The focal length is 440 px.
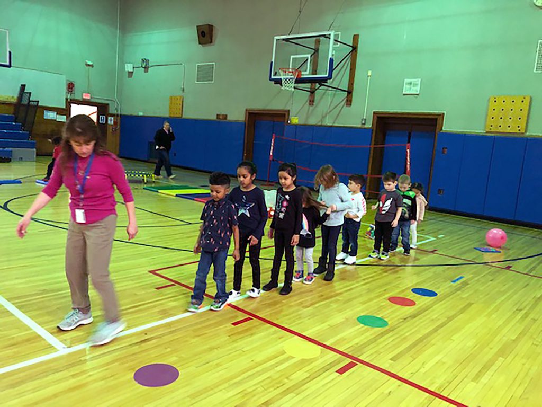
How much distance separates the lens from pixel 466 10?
10320mm

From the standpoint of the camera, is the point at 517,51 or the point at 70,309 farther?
the point at 517,51

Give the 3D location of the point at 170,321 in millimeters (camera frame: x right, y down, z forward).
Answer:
(-782, 922, 3443)

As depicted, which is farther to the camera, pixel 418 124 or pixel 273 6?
pixel 273 6

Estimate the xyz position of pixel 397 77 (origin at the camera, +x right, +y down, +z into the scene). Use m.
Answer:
(3.26, -3.23, 11.35)

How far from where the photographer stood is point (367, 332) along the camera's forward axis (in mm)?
3561

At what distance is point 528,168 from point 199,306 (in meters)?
8.72

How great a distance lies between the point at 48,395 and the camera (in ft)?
7.82

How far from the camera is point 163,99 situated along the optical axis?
17594mm

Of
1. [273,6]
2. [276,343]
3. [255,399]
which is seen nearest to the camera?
[255,399]

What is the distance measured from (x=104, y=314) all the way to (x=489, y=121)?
9.65m

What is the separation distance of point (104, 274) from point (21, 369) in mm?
703

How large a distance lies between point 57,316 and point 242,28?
13.1m

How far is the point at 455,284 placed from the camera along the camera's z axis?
198 inches

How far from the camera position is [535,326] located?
3.93 metres

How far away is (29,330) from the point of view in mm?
3105

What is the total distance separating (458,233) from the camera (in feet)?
27.4

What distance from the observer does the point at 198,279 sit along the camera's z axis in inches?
143

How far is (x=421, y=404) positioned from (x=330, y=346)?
81cm

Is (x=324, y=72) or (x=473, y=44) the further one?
(x=324, y=72)

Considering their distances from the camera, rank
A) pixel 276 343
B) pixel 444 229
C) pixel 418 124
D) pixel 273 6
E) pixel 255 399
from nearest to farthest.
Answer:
1. pixel 255 399
2. pixel 276 343
3. pixel 444 229
4. pixel 418 124
5. pixel 273 6

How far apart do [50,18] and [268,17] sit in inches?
348

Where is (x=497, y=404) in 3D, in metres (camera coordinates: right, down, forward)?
(1.36, 1.20, 2.65)
